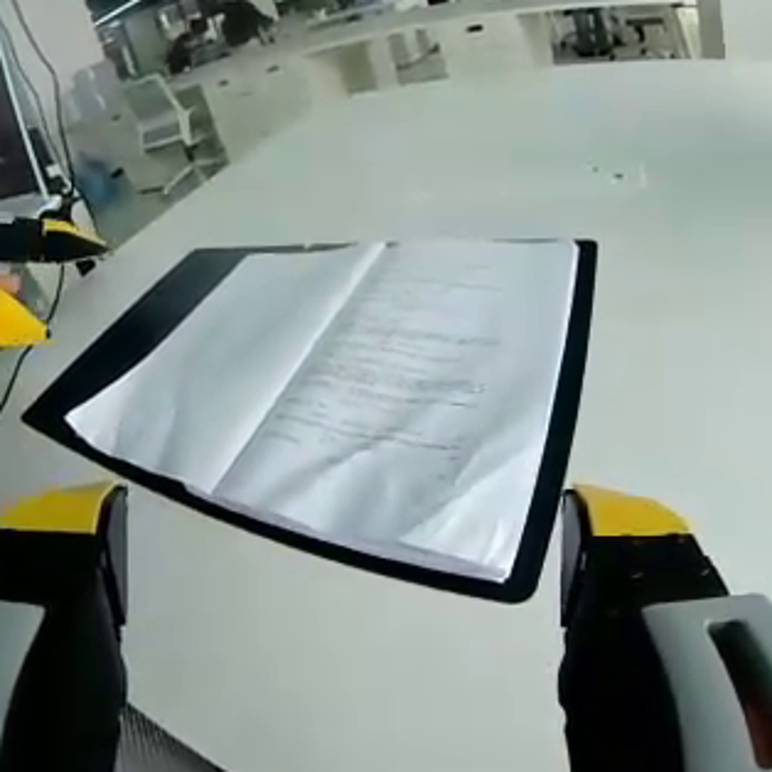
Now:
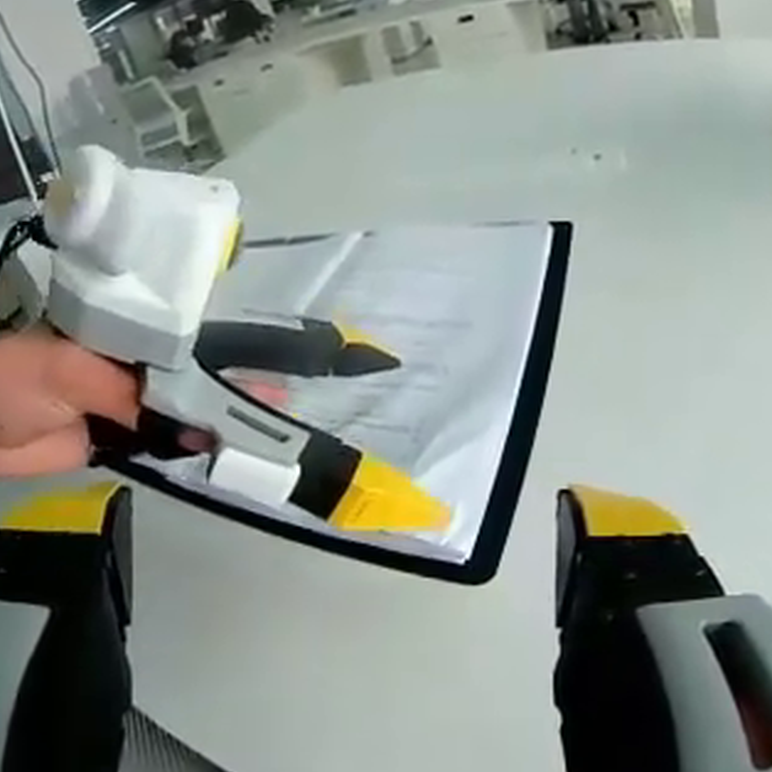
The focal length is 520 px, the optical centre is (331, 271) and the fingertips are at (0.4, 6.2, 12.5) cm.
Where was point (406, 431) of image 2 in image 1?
[444, 448]
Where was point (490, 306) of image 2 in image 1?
[520, 323]
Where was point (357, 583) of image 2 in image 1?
[371, 595]
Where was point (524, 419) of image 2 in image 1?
[559, 436]
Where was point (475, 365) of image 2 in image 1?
[509, 382]
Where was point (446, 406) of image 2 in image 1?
[482, 424]
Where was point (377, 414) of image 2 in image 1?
[411, 430]
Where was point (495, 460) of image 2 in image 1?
[532, 478]
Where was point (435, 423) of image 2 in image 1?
[473, 441]
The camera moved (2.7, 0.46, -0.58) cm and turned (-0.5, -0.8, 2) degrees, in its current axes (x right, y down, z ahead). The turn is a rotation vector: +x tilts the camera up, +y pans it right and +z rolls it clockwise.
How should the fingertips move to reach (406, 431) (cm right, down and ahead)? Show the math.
Match in image 1: (444, 448)
Lens distortion: small
With the camera's turn undone = (444, 448) rotated by (0.5, 0.8, -2) degrees = (457, 439)
Shift in x = 457 − 406 = 51 px
Pixels from centre = 457 − 331 = 126 px
Depth = (focal length × move right − pixels from centre × move ahead) / shift = (520 × 2.7 − 126 × (-0.58)) / 51 = (1404 − (-73.08)) / 51 = 1477.08 / 51 = 29.0 cm
Right of the camera ≈ 4.3 cm
Down from the camera ≈ 9.3 cm
From the fingertips = (right, down, depth) − fingertips = (4.3, 9.3, 29.0) − (0.4, 6.2, 12.5) = (3.9, 3.1, 16.5) cm
Is that point where the fingertips would close? no
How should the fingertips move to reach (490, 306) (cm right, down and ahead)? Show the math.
Match in image 1: (520, 323)
Lens distortion: too large to triangulate
Depth ≈ 35.4 cm
Right of the camera ≈ 11.2 cm
Down from the camera ≈ 2.4 cm
From the fingertips = (right, down, depth) − fingertips = (11.2, 2.4, 35.4) − (0.4, 6.2, 12.5) = (10.8, -3.8, 22.9) cm
Is that point where the fingertips would close? no
